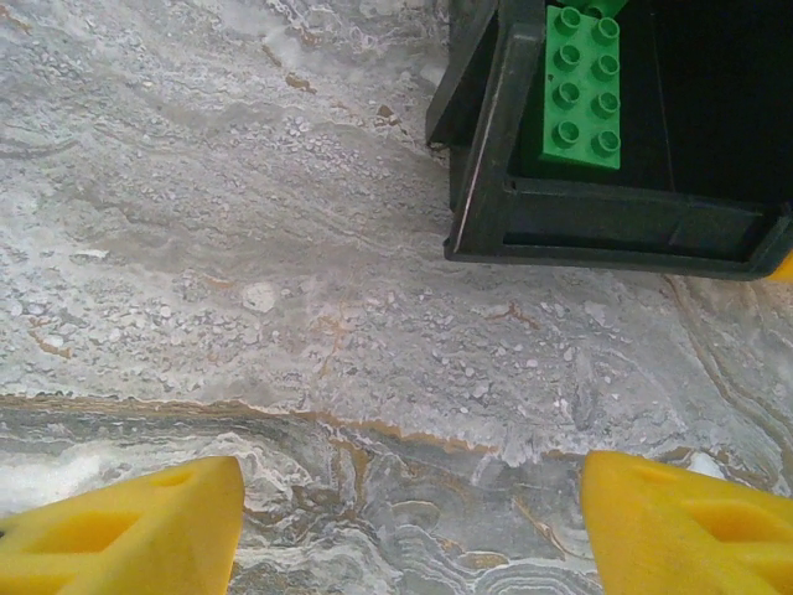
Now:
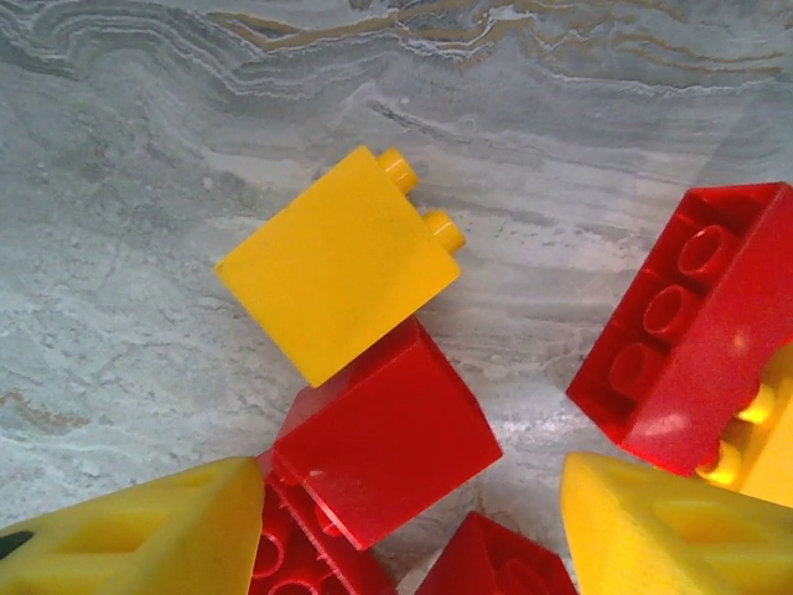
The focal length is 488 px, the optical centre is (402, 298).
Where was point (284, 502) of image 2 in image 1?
moved
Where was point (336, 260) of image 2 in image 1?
out of view
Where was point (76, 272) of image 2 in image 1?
out of view
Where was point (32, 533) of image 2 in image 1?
on the gripper
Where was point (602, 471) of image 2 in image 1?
on the gripper
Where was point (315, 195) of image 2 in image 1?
out of view
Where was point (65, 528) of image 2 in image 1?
on the gripper
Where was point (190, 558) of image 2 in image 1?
on the gripper
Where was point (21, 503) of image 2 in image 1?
out of view
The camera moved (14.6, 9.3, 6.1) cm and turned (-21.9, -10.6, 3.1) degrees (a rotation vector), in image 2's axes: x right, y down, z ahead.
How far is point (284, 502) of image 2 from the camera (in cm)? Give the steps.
Same point in image 1: it moved, so can't triangulate
Depth ≈ 11.2 cm
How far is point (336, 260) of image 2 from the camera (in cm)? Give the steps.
Same point in image 1: out of view, so can't triangulate
Depth ≈ 9.5 cm
